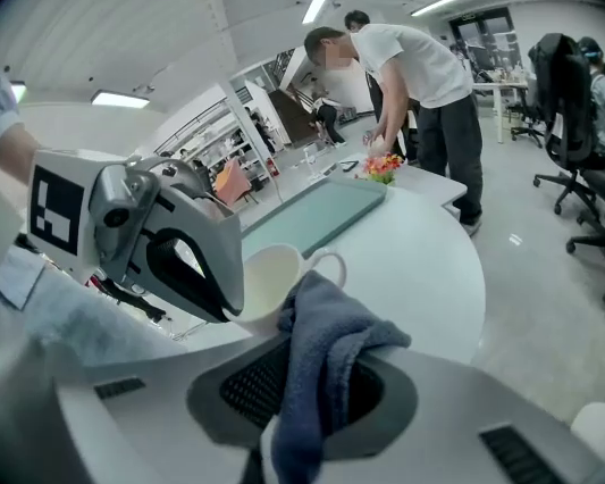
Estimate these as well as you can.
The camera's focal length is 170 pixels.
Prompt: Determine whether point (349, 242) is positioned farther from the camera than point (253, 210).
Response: No

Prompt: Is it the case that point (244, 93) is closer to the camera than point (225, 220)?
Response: No

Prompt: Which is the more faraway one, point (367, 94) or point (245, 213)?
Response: point (367, 94)

